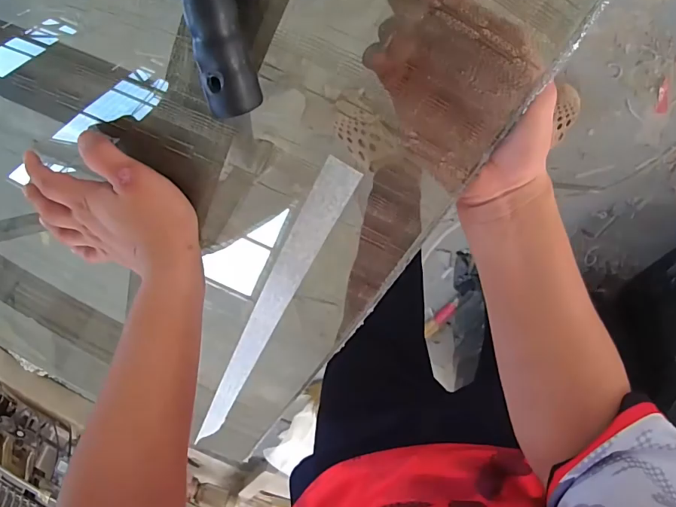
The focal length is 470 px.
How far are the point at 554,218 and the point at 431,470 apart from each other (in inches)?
11.28

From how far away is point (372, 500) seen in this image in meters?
0.420

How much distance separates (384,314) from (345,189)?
1.243ft

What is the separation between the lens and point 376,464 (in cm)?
45.7

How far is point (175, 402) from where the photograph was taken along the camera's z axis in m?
0.265

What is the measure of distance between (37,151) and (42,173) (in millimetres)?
24

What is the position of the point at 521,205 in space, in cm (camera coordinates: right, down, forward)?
(11.0, -3.0, 26.4)

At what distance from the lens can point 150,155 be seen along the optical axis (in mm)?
304

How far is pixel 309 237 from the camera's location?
0.313 m

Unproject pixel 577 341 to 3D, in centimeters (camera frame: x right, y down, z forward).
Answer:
(15.6, 5.7, 27.0)

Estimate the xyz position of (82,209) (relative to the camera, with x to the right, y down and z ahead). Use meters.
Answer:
(-0.186, -0.034, 0.301)

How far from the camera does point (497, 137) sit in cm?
24.2

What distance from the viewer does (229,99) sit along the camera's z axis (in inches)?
8.83

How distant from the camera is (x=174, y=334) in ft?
0.922

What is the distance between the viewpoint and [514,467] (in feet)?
1.331
